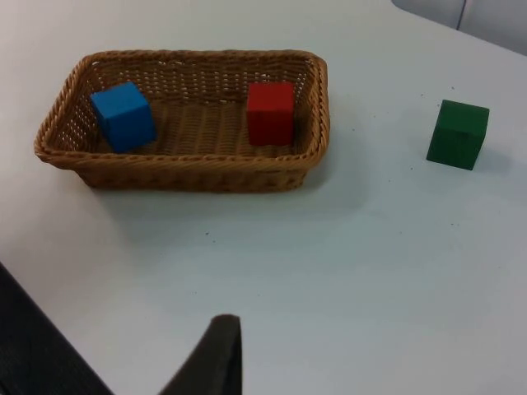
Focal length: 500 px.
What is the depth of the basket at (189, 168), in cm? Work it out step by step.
Actual size ≈ 29.5 cm
Edge pixels: (43, 121), (329, 121)
Size in pixels = 329 - 43 = 286 px
Depth = focal length × actual size / size in pixels = 500 × 29.5 / 286 = 51.6 cm
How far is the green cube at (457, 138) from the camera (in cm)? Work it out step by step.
Actual size ≈ 6.8 cm
Edge pixels: (451, 165), (466, 104)
Size in pixels = √((466 - 451)² + (165 - 104)²) = 63 px
Depth = focal length × actual size / size in pixels = 500 × 6.8 / 63 = 54.0 cm
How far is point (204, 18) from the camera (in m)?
0.78
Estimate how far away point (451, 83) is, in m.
0.66
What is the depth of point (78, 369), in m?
0.41
